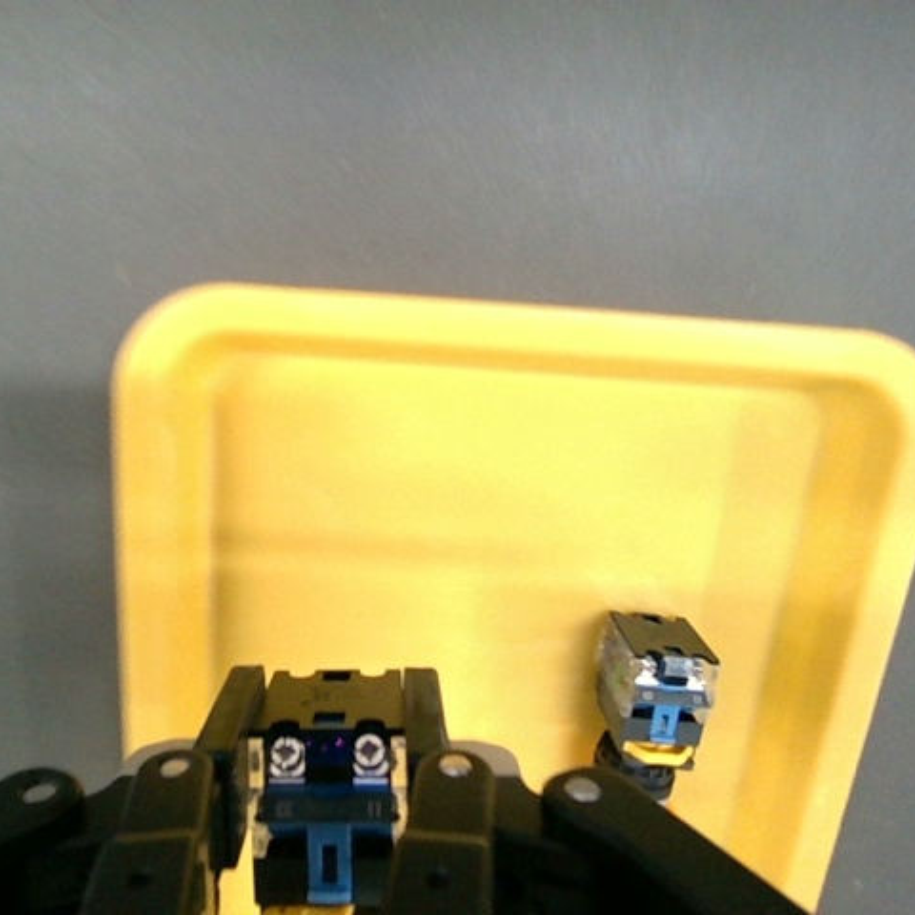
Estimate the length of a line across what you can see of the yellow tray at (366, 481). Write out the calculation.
Actual span: about 26.9 cm
Edges: (114, 452), (893, 631)
Span in pixels = sqrt((893 - 114)^2 + (631 - 452)^2) = 799 px
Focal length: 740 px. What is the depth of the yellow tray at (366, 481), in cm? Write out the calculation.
Distance = focal length * actual span / span in pixels = 740 * 26.9 / 799 = 24.9 cm
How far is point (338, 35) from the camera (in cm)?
23.3
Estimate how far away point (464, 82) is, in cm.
23.6
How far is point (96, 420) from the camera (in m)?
0.268
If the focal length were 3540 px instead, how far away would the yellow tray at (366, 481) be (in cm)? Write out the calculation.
Distance = focal length * actual span / span in pixels = 3540 * 26.9 / 799 = 119.2 cm
